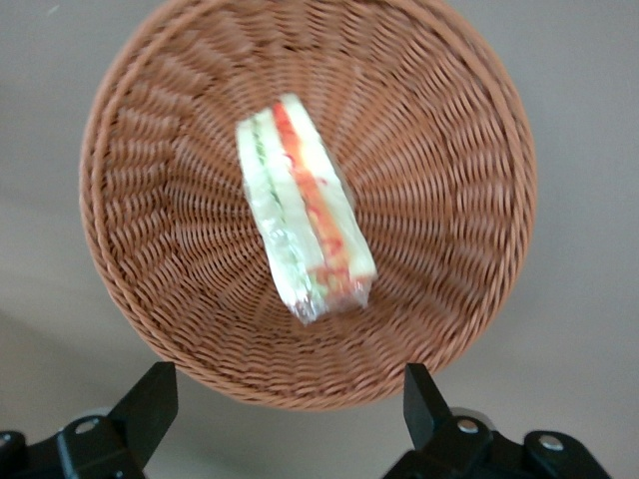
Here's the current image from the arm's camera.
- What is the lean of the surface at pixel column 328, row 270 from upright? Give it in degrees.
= 74
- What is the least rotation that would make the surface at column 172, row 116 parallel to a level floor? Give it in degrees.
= 51
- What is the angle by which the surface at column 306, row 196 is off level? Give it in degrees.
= 36
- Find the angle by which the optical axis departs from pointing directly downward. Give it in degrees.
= 15
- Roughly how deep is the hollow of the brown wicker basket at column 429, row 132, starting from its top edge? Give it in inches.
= 2.0
